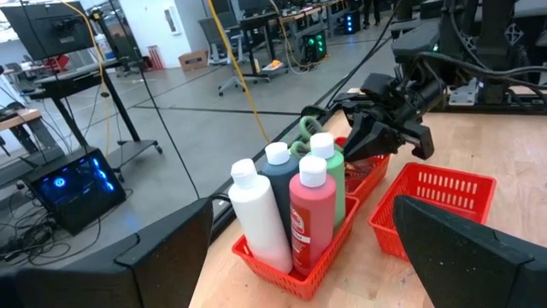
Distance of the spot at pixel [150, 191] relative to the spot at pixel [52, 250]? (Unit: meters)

0.74 m

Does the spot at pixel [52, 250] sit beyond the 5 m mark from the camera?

No

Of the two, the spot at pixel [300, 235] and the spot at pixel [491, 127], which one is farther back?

The spot at pixel [491, 127]

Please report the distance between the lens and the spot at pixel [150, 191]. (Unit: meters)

2.32 m

